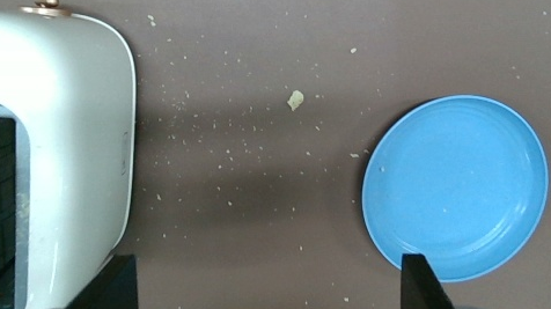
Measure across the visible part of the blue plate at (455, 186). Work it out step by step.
Real size ≈ 19.3 cm
Edge pixels: (371, 160), (541, 213)
Size in pixels = √((541 - 371)² + (213 - 160)²) = 178 px
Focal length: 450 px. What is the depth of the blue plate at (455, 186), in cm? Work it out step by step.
Depth = focal length · real size / size in pixels = 450 · 19.3 / 178 = 48.8 cm
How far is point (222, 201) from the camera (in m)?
0.454
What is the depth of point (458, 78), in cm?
46.3
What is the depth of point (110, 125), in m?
0.348
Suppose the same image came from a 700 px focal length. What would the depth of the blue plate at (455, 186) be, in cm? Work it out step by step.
Depth = focal length · real size / size in pixels = 700 · 19.3 / 178 = 75.9 cm
